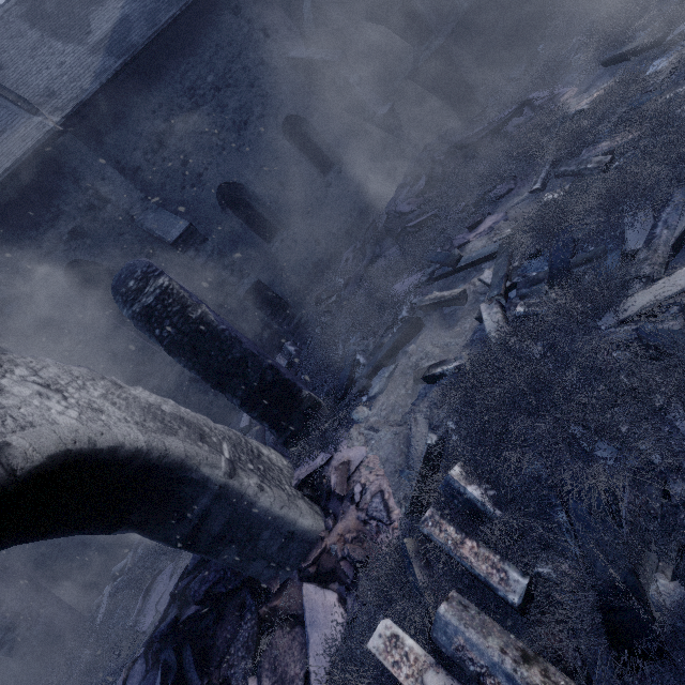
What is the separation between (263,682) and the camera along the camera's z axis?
3.16 metres

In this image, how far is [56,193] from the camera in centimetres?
772

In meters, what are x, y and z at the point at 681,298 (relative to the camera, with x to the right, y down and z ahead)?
(2.61, -0.34, 2.64)

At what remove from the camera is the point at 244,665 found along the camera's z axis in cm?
340

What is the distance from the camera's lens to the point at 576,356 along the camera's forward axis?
284cm

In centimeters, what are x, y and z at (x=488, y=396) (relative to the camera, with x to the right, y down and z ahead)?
(134, 50, 315)

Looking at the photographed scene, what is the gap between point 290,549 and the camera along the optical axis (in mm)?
3828

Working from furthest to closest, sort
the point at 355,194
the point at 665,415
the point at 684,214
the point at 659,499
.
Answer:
the point at 355,194
the point at 684,214
the point at 665,415
the point at 659,499

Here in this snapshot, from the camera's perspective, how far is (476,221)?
5.96 metres

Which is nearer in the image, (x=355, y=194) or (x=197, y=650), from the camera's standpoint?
(x=197, y=650)

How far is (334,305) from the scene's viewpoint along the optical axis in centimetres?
852

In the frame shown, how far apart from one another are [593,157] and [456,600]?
5.51 metres

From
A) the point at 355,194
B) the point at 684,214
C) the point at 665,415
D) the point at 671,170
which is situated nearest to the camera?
the point at 665,415

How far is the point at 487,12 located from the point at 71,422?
12337 mm

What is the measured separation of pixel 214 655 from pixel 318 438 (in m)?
2.64

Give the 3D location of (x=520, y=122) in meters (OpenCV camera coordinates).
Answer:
(3.80, -4.70, 7.31)

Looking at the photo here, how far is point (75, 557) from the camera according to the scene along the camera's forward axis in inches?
331

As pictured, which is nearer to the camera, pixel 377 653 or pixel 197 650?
pixel 377 653

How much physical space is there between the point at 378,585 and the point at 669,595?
1981 millimetres

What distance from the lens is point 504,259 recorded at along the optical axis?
15.1 feet

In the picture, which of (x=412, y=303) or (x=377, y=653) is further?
(x=412, y=303)

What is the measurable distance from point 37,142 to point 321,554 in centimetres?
964

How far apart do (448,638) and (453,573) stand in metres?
0.36
